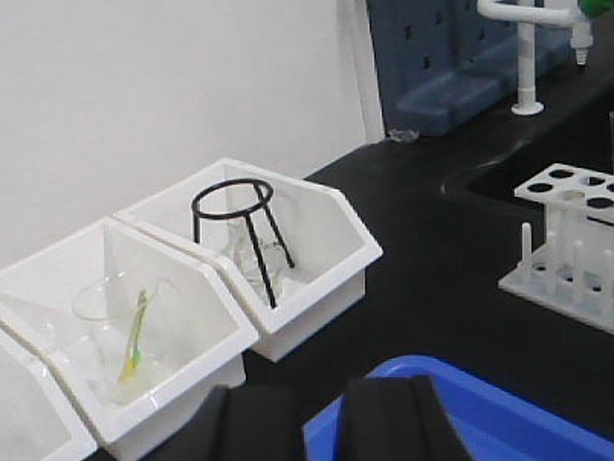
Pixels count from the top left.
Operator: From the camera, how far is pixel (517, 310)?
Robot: around 70.6 centimeters
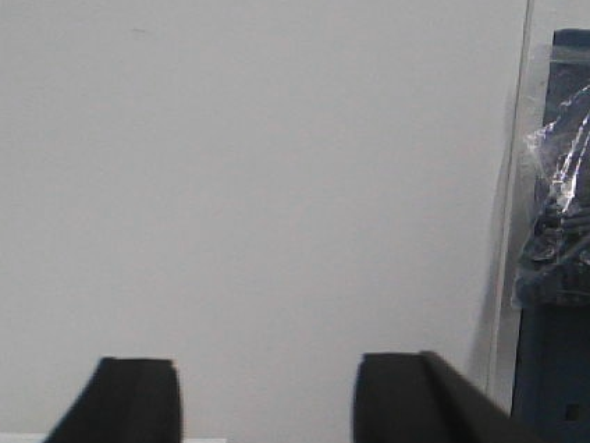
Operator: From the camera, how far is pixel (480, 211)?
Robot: around 76.0 centimeters
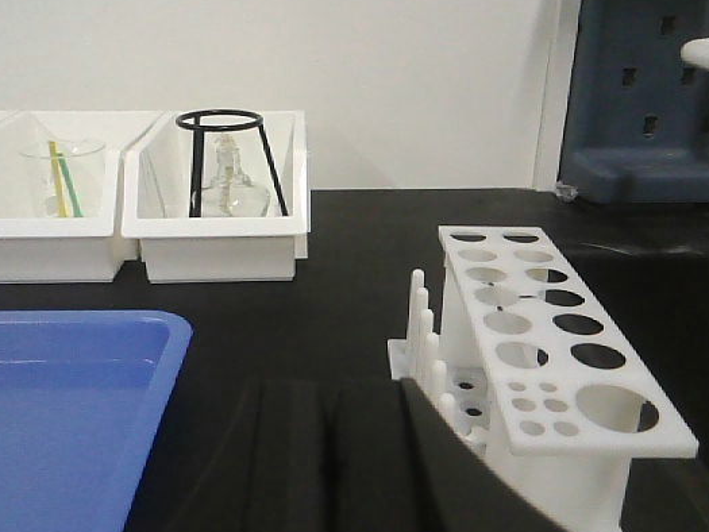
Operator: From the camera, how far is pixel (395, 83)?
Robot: around 79.7 centimeters
